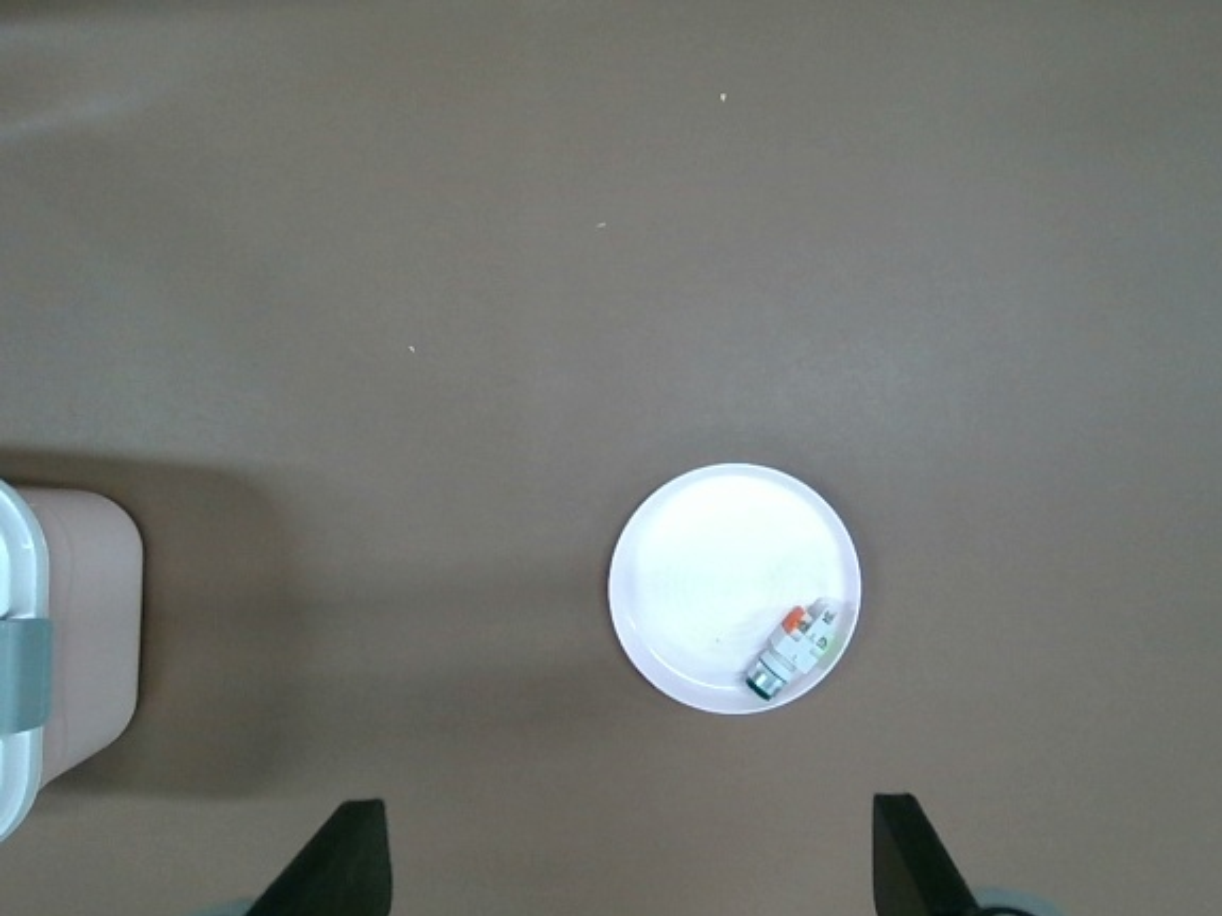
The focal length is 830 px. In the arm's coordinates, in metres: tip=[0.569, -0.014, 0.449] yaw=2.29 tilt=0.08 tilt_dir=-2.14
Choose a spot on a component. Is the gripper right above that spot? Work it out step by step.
Component: at (787, 645)
Where the gripper would land: (677, 566)
Error right in the picture ≈ 0.079 m
Error up in the picture ≈ -0.054 m
Picture right, in the arm's axes = (cos(yaw), sin(yaw)) = (cos(2.29), sin(2.29)) = (-0.659, 0.752)
Picture up, in the arm's axes = (-sin(yaw), cos(yaw)) = (-0.752, -0.659)
Move = error right × picture right + error up × picture up = 0.079 × (-0.659, 0.752) + (-0.054) × (-0.752, -0.659) = (-0.011, 0.095) m
Goal = tip + move = (0.569, -0.014) + (-0.011, 0.095) = (0.558, 0.081) m
Length of the move = √((-0.011)² + 0.095²) = 0.096 m
Lined up (within 0.02 m)? 0.096 ≥ 0.02, so no
